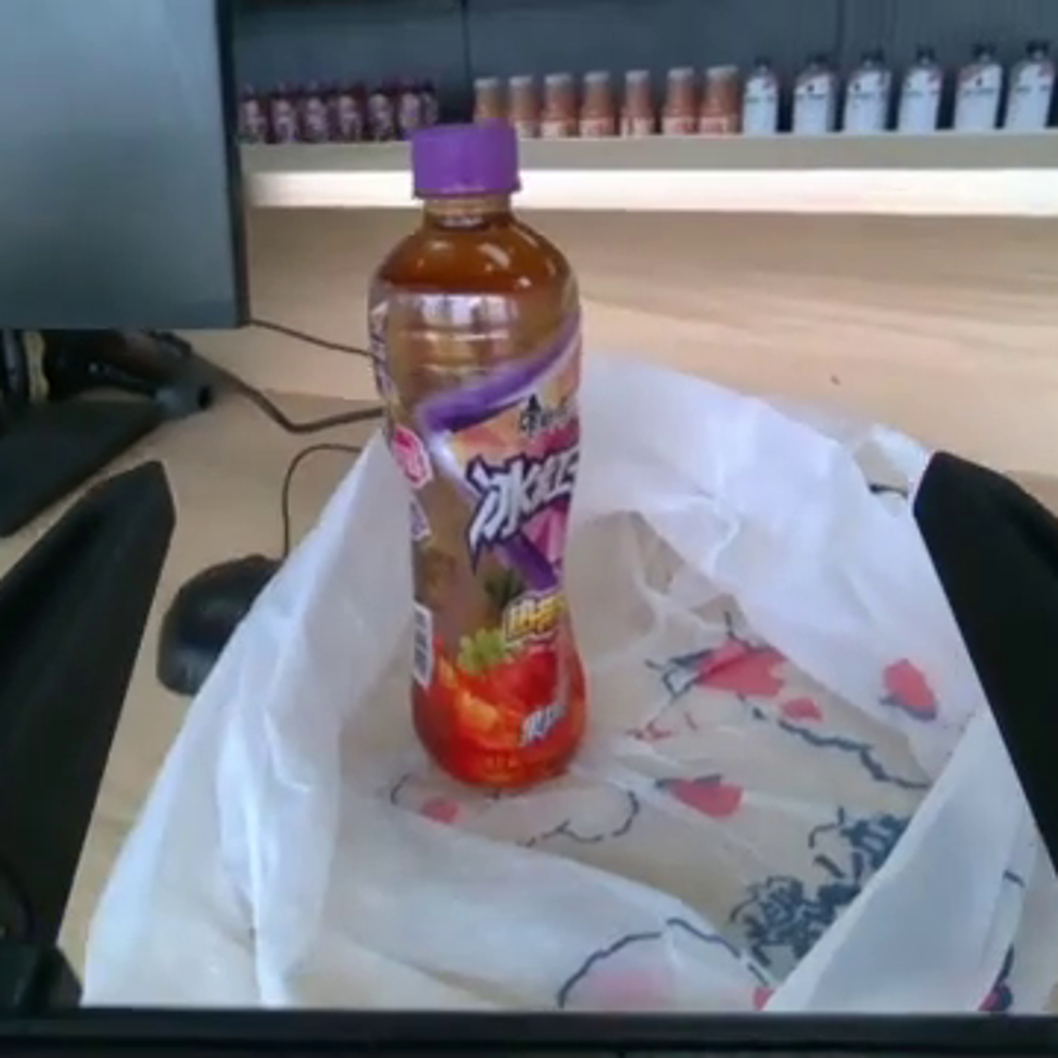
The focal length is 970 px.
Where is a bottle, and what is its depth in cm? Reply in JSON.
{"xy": [474, 312], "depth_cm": 27.3}
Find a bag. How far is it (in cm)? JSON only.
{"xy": [774, 856], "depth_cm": 31.4}
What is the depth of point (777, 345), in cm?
56.7
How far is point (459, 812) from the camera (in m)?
0.34
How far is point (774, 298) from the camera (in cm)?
55.6
